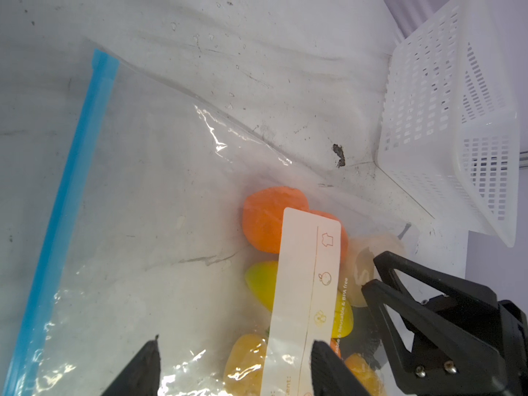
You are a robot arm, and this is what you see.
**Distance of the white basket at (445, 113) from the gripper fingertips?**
332 millimetres, roughly.

